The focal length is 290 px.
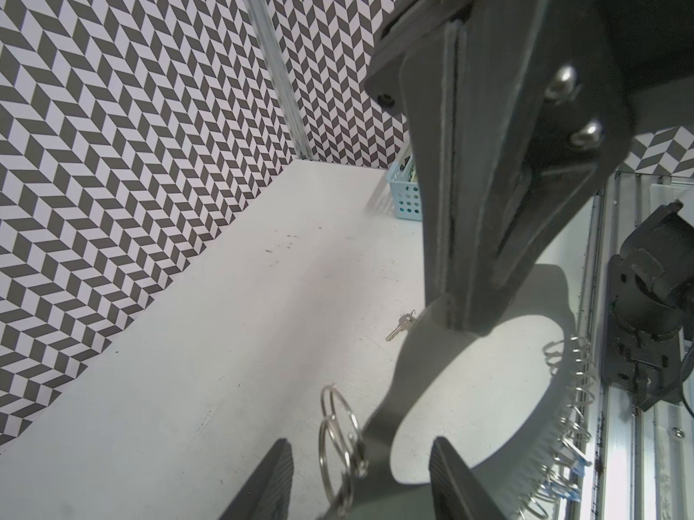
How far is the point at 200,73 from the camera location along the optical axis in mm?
557

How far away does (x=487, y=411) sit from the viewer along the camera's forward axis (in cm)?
33.2

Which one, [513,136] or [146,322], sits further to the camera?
[146,322]

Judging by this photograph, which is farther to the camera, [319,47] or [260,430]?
[319,47]

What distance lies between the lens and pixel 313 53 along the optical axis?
639 millimetres

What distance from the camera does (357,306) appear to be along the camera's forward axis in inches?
18.18

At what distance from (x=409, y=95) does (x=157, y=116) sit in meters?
0.56

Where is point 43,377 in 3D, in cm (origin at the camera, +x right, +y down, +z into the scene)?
(-47.1, 17.1, 44.3)

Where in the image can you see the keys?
(403,324)

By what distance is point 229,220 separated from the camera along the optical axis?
2.220 feet

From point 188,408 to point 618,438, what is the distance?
522mm

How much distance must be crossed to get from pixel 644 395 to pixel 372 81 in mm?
398

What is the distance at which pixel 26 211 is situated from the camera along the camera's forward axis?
0.40m

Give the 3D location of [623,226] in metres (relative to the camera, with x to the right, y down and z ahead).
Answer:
(0.426, -0.048, 0.451)

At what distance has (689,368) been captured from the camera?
11.07 inches

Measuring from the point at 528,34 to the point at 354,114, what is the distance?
0.68m

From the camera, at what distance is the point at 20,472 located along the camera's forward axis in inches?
15.58

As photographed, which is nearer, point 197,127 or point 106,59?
point 106,59
